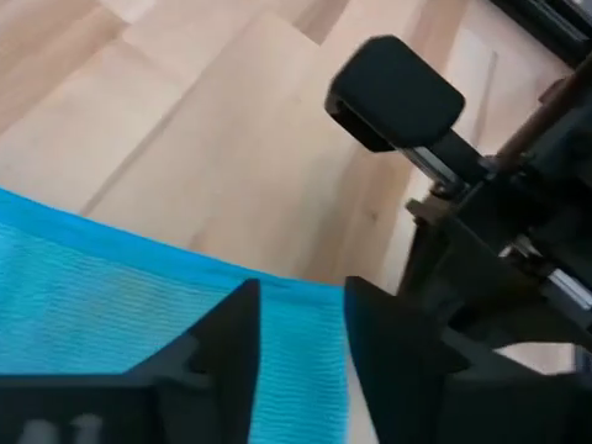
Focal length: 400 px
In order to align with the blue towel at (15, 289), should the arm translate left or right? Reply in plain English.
Left, as far as I can tell.

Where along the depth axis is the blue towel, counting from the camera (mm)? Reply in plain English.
141 mm.

